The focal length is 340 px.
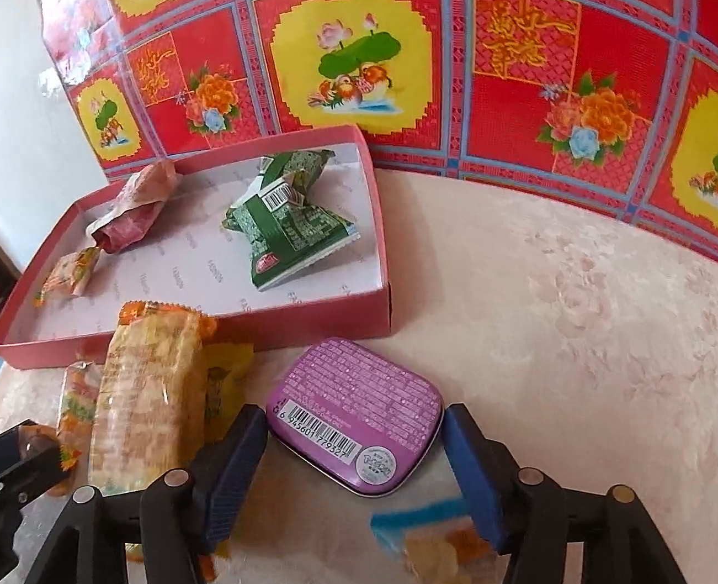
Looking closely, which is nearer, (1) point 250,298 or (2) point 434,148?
(1) point 250,298

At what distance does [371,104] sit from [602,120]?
0.160 m

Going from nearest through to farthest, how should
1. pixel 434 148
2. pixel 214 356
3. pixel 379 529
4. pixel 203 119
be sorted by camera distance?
1. pixel 379 529
2. pixel 214 356
3. pixel 434 148
4. pixel 203 119

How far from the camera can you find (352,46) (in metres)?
0.184

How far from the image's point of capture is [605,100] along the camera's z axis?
148 mm

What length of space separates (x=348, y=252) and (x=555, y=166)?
0.528 feet

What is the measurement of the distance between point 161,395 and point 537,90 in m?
0.251

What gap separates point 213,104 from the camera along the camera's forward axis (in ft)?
0.793

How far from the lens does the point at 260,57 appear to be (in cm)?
20.3

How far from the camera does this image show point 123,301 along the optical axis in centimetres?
17.8

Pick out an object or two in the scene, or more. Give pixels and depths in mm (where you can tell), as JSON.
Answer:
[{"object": "red patterned cloth", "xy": [521, 62], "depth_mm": 157}, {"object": "purple tin", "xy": [356, 410], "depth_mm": 110}, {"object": "long cracker pack", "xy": [152, 404], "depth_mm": 90}, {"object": "clear blue-edged packet", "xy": [439, 553]}]

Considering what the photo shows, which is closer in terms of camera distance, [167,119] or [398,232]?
[398,232]

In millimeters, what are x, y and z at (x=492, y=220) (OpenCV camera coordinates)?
(83, -46, 197)

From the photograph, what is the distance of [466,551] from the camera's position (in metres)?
0.080

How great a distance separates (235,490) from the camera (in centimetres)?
7.7

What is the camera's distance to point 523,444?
0.361 feet

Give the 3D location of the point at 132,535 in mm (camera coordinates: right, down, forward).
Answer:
(-55, 57, 52)

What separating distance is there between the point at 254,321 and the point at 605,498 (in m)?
0.131
